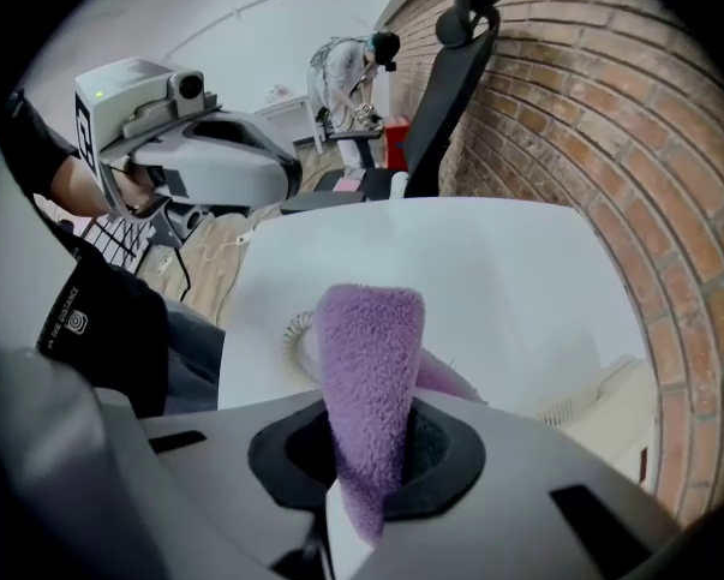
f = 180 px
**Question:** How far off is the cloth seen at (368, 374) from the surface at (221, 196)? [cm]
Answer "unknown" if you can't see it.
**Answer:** 11.0 centimeters

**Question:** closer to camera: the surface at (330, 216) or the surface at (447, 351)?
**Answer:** the surface at (447, 351)

